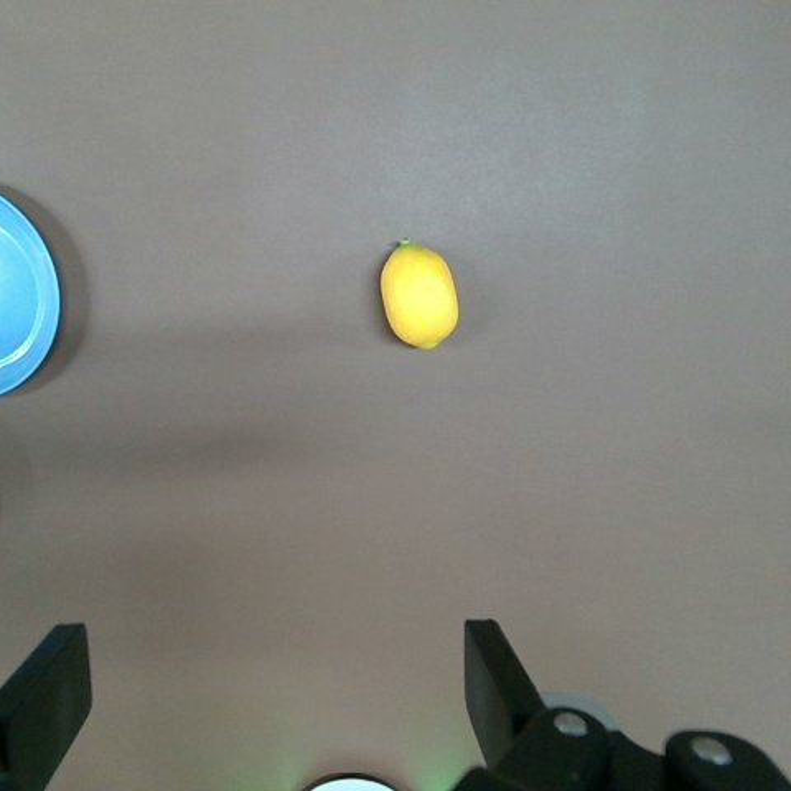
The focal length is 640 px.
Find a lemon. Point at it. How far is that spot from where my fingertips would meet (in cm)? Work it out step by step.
Where the fingertips would meet: at (278, 630), depth ≈ 16.4 cm
Lemon: at (421, 300), depth ≈ 51.0 cm
Ahead = object depth − fingertip depth = 51.0 − 16.4 = 34.6 cm
Right of the fingertips ≈ 9.1 cm
Down from the fingertips ≈ -13.8 cm
Straight-line distance = √(ahead² + right² + down²) = √(34.6² + 9.1² + (-13.8)²) = 38.3 cm
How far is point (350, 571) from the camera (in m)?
0.634
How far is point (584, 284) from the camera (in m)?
0.560
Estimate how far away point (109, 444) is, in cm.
61.8
